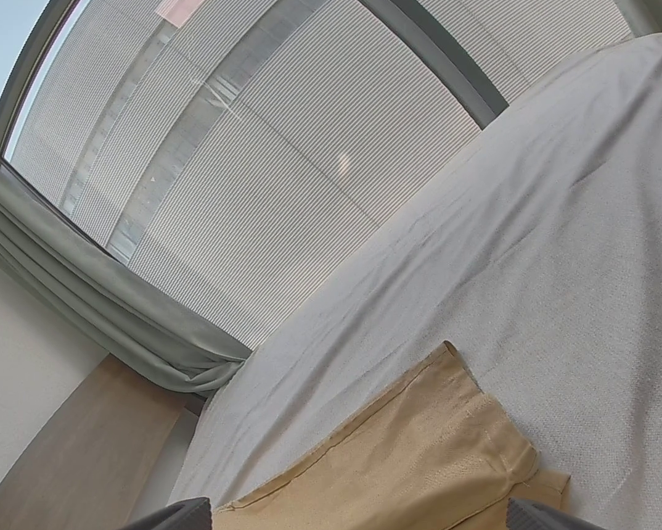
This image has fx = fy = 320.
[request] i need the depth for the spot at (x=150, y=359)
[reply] 1.134 metres
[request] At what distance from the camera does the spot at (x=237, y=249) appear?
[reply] 1.277 metres
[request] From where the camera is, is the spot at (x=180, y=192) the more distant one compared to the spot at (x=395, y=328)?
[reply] yes
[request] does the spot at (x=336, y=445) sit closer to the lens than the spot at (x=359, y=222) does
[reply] yes
